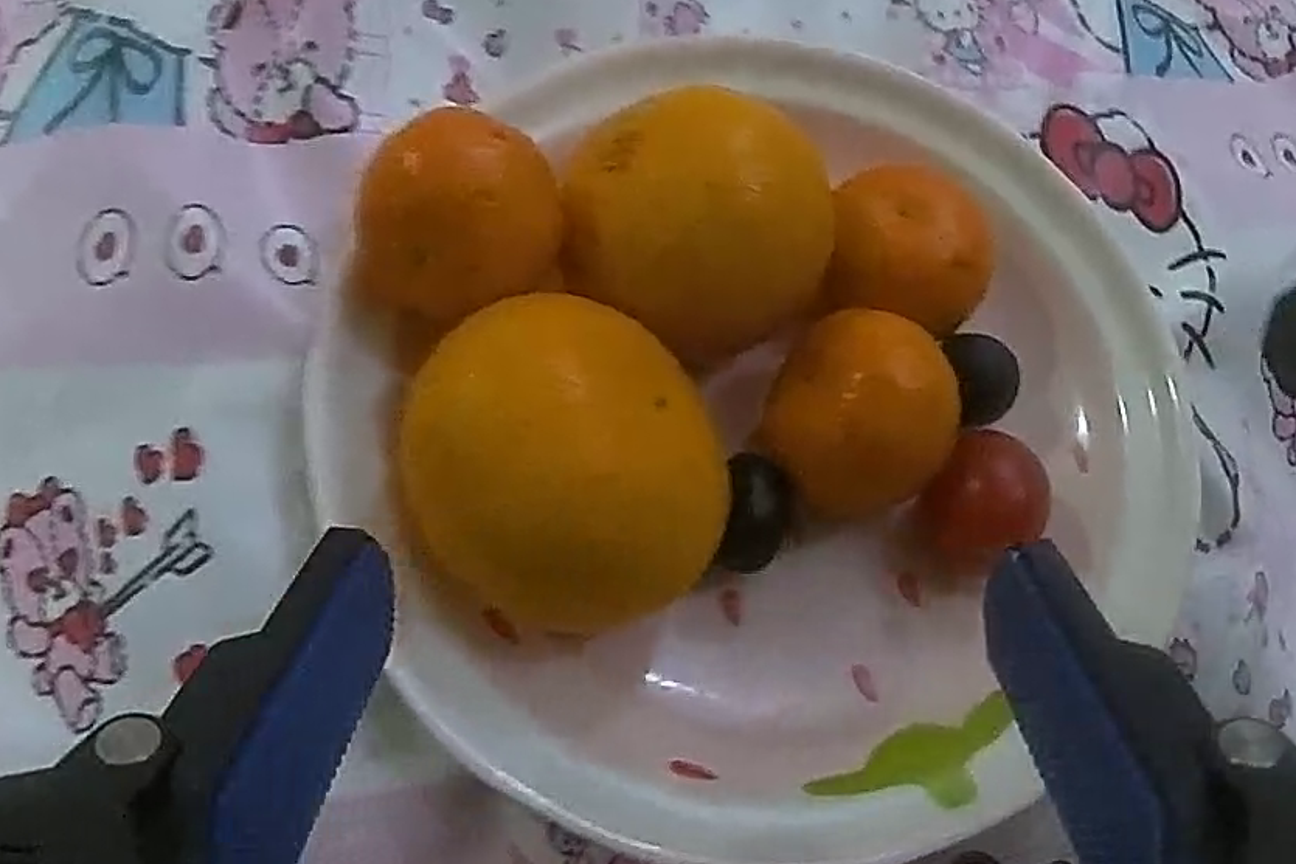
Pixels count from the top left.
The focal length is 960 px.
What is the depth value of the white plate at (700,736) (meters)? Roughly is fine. 0.18
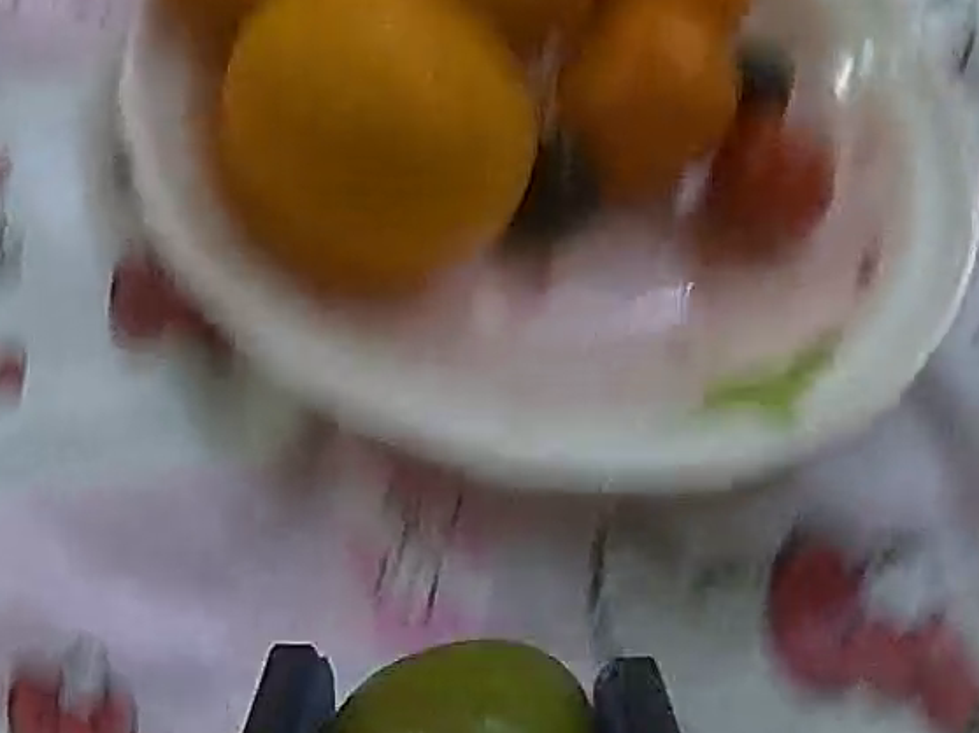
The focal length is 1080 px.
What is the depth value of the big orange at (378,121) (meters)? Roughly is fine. 0.19
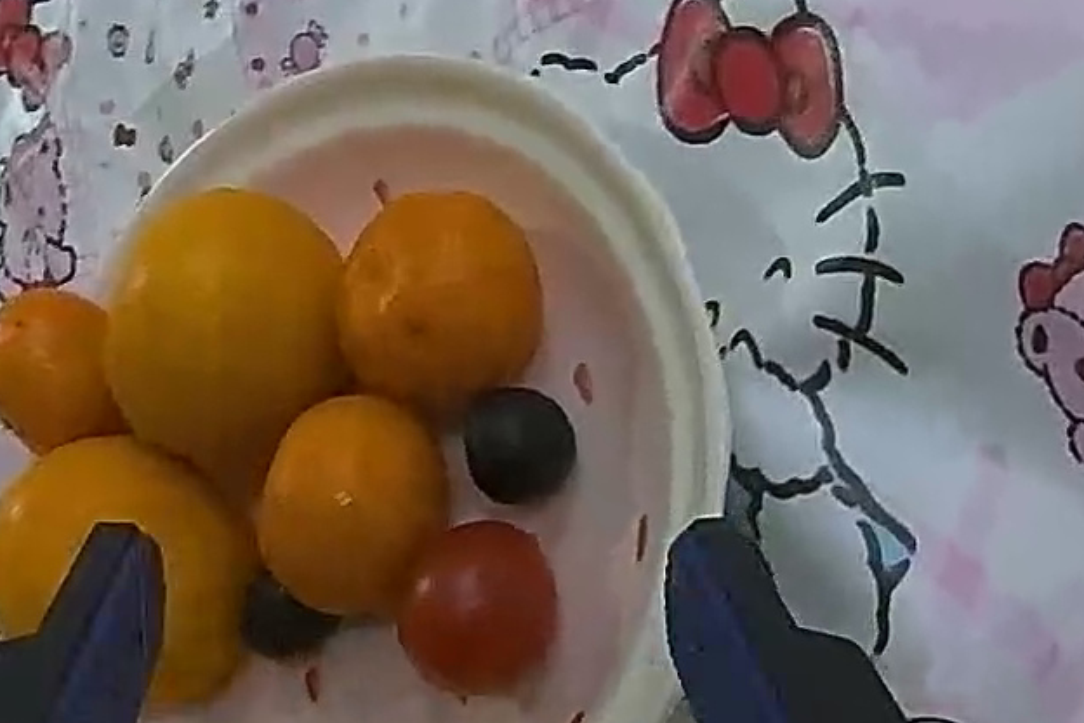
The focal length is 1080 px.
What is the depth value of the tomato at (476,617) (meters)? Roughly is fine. 0.19
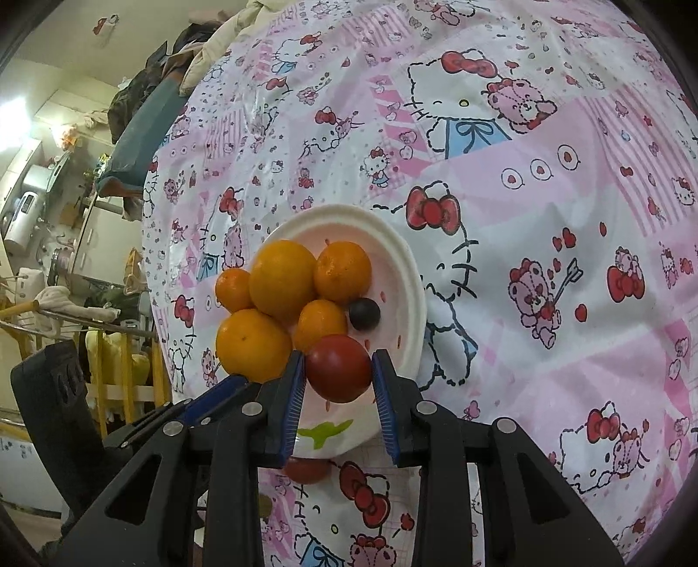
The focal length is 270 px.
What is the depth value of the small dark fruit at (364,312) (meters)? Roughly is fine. 0.18
